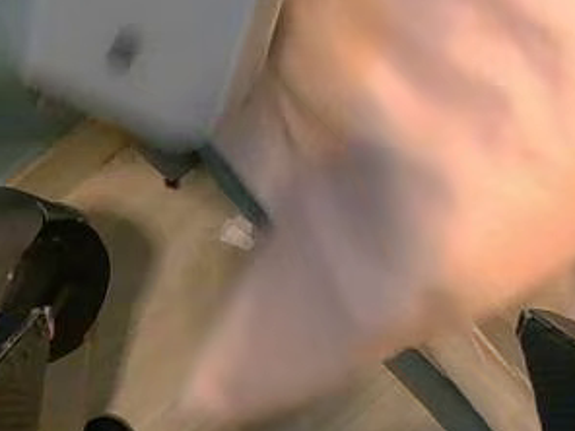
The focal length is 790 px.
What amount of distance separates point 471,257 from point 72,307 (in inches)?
11.70

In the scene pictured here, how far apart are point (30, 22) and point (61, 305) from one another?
283mm

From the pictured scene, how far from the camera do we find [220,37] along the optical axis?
0.15 meters

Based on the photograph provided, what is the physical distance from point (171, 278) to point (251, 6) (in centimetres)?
60.0

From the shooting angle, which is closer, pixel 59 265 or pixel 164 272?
pixel 59 265

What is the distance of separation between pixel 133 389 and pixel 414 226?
0.56 meters

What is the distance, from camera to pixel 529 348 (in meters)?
0.12

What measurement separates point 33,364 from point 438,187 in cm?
10.4

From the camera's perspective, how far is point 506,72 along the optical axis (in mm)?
172

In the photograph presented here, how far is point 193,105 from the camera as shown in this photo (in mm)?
162

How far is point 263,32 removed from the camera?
0.16 metres

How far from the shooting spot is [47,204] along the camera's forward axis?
1.389ft

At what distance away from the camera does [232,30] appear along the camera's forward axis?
15.4 centimetres

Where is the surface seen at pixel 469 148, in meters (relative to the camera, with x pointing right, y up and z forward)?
(0.039, 0.015, 0.176)

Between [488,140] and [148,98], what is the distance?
74 mm

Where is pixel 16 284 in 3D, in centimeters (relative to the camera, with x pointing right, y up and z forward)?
(-13.7, -3.5, 39.1)

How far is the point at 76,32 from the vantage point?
0.510 ft

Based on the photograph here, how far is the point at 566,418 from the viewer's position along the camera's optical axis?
102mm

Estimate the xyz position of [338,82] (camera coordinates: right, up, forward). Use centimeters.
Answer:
(1.1, 3.0, 18.2)
